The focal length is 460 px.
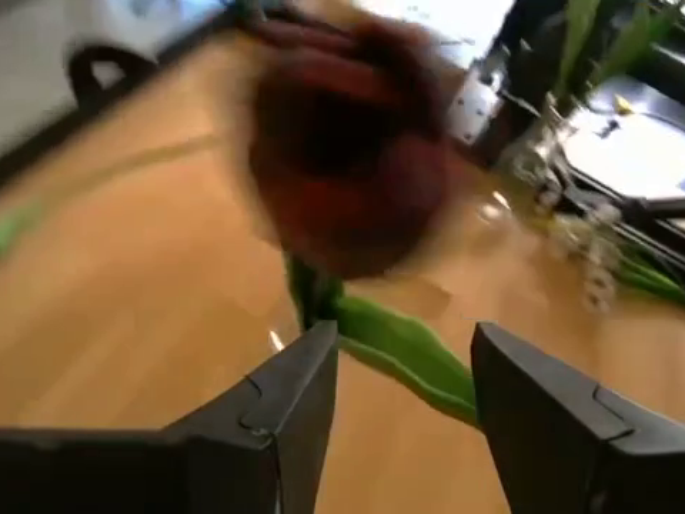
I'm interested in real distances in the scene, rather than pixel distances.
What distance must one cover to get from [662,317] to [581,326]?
0.12 metres

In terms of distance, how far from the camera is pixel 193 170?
1.476ft

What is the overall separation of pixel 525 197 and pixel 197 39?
16.96 inches

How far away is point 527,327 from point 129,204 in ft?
1.29

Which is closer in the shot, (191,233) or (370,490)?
(370,490)

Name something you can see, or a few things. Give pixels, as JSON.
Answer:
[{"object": "dark red tulip", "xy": [343, 177]}]

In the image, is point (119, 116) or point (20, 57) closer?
point (119, 116)

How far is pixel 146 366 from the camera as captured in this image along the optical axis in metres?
0.34

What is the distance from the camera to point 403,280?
45.0 cm

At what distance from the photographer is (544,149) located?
1.654 ft

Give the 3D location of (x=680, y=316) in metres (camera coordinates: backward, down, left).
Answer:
(-0.520, 0.069, -0.391)

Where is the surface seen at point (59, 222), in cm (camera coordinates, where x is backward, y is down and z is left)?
(-38.6, -2.9, 23.5)

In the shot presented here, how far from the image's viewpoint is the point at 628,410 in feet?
0.20

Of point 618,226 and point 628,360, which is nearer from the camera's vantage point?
point 628,360

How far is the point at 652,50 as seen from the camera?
2.388ft

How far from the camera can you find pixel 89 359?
33.7 centimetres

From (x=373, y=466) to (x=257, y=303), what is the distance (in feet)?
0.53

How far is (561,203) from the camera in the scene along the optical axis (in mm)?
541
